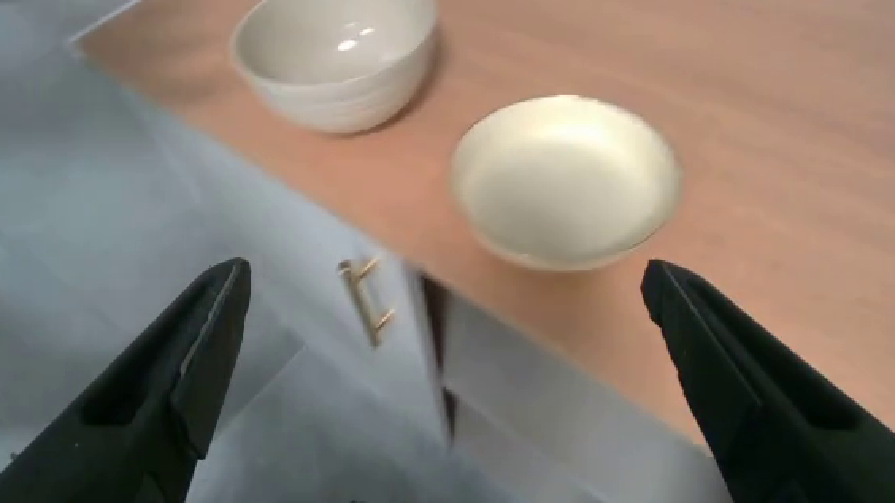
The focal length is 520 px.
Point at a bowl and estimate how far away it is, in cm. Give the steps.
Position in the image: (564, 168)
Opposite edges: (473, 226), (658, 134)
Size in pixels = √((658 − 473)² + (226 − 134)²) = 207 px
Physical size ≈ 14.0 cm
Depth = focal length × physical size ÷ size in pixels = 520 × 14.0 ÷ 207 = 35.2 cm
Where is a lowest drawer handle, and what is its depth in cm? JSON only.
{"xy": [370, 322], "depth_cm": 56.1}
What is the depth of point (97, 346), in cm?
82.0
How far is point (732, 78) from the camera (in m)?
0.40
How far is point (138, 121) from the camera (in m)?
0.70
